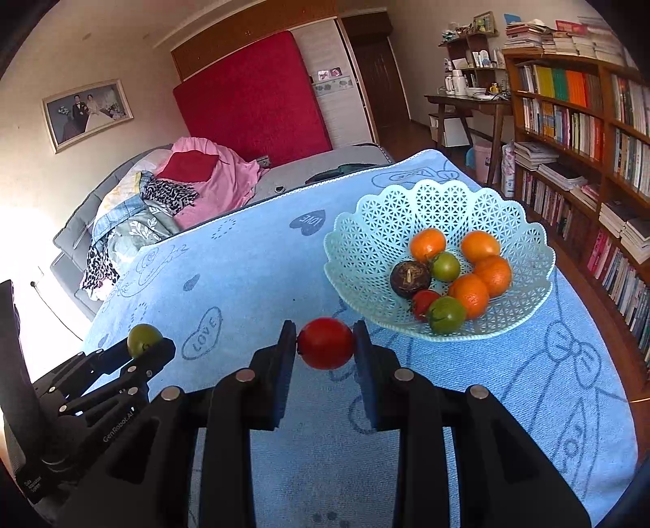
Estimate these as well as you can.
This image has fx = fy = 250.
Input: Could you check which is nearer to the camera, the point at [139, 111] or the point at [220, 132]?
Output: The nearer one is the point at [139, 111].
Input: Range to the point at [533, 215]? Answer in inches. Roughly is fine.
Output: 48 inches.
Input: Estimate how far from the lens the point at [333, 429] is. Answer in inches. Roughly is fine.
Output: Roughly 6 inches from the viewpoint.
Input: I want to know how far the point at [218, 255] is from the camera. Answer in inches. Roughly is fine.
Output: Estimated at 16 inches.
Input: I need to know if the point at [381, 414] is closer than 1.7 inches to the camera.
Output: No
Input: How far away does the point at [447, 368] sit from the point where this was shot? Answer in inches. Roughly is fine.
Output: I'd estimate 6 inches.
